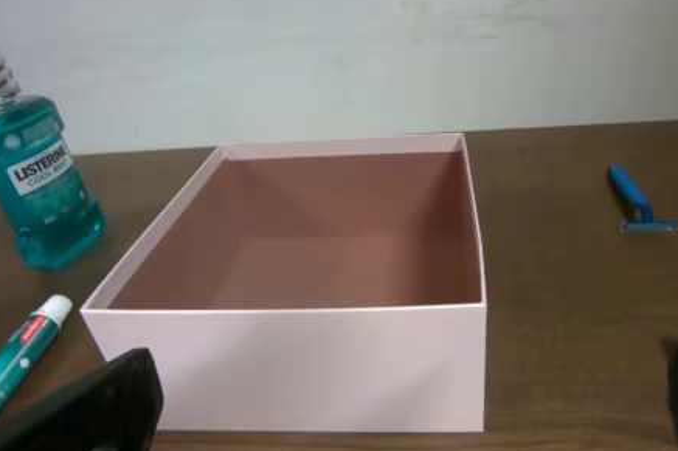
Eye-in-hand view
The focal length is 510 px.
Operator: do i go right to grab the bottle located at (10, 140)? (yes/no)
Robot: no
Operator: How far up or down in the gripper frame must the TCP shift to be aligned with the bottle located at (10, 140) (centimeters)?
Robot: down 5.1 cm
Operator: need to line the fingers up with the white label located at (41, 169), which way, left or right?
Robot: left
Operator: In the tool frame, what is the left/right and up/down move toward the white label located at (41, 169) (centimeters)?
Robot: left 29.1 cm; down 7.9 cm
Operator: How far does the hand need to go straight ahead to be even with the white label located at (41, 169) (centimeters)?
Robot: around 29.9 cm
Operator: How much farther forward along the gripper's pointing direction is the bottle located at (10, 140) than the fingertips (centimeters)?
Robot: around 29.0 cm
